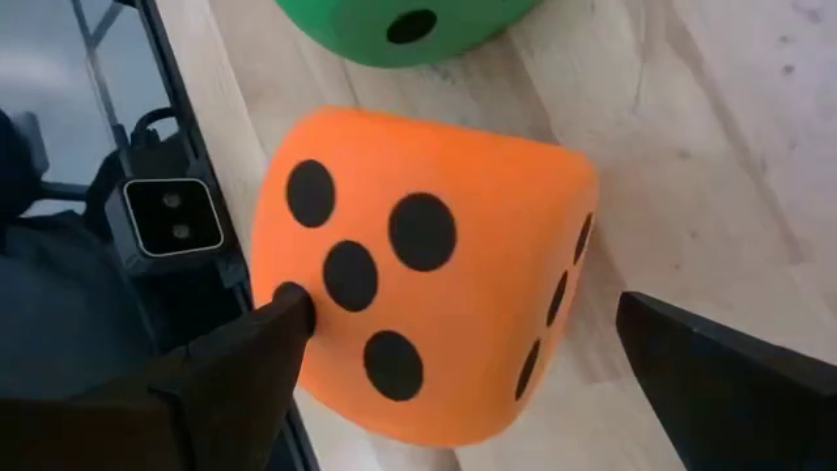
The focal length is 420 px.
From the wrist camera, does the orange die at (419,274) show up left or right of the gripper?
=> Left
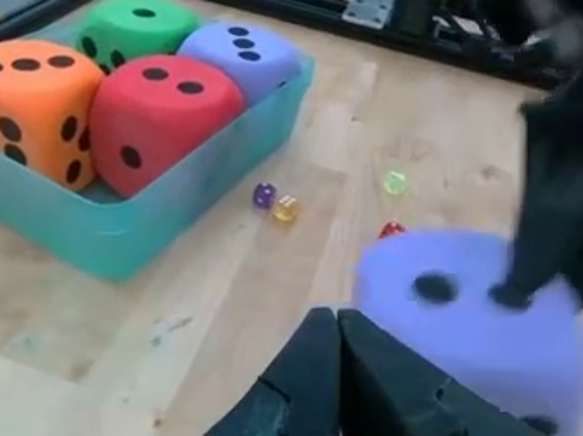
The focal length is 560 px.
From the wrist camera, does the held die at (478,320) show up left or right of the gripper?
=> Right
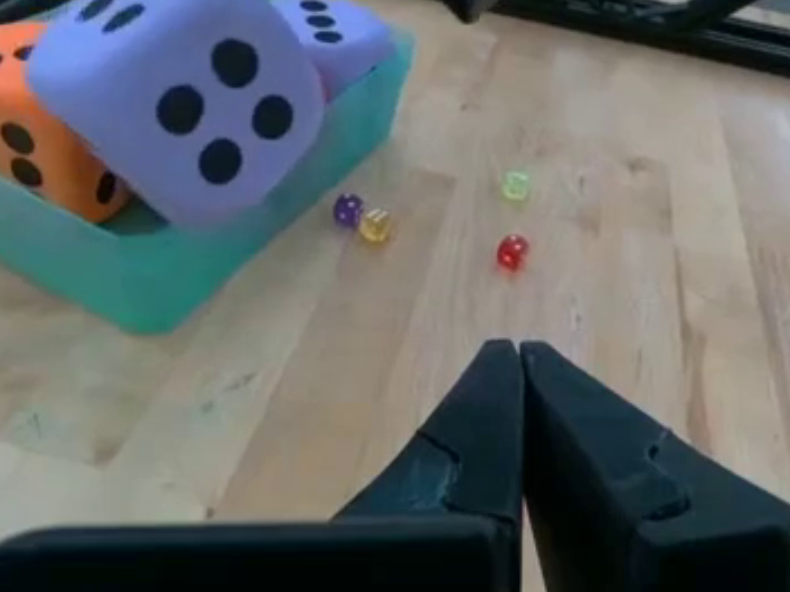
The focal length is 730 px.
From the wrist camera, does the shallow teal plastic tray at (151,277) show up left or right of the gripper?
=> Left
